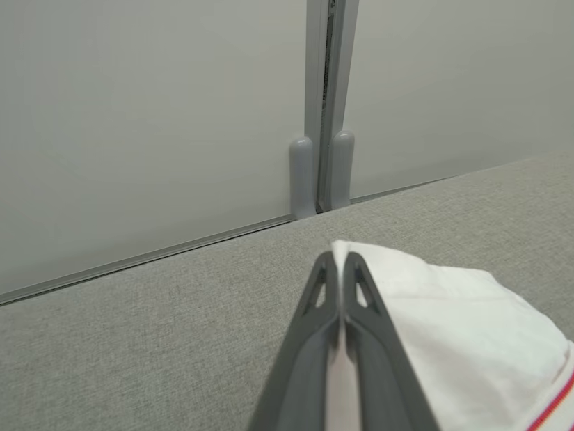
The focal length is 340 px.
Between pixel (424,230) and the pale wall at pixel (110,110), which is at greater depth? Tell me briefly.
The farther one is the pale wall at pixel (110,110).
Between pixel (11,335) and pixel (419,76), how much farther out is the latter? Tell me briefly.
My estimate is 31 cm.
I'm wondering how far the metal post at pixel (323,90) is from pixel (419,76). Tell me briefly.
It comes to 16 cm.
Less than 70 cm between the lens and the metal post at pixel (323,90)? Reply YES or NO.
YES
Identify whichever of pixel (43,129) and pixel (279,129) lies farther from the camera. Tell me briefly.
The farther one is pixel (279,129).
What's the distance to pixel (362,124) from the camera position? Tell me briefly.
Roughly 55 cm.
Checking: how far is pixel (458,3) from my camera right now? Tell me briefly.
46 cm.
